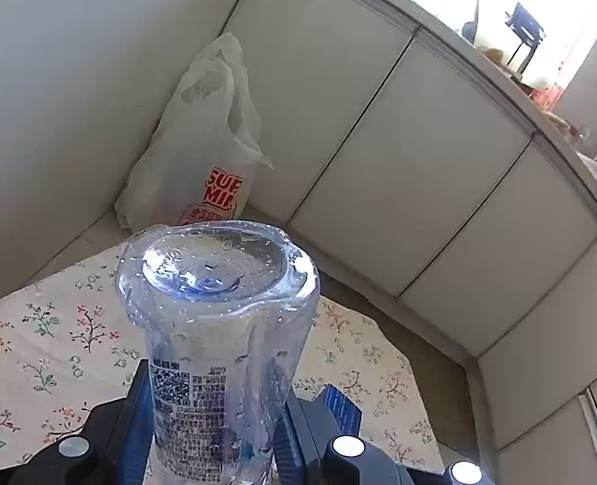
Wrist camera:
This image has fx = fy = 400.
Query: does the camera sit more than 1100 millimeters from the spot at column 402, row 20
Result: Nope
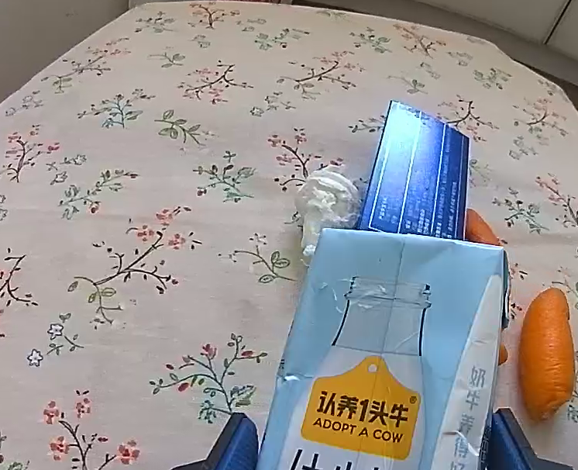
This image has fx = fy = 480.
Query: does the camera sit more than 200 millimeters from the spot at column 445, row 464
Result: Nope
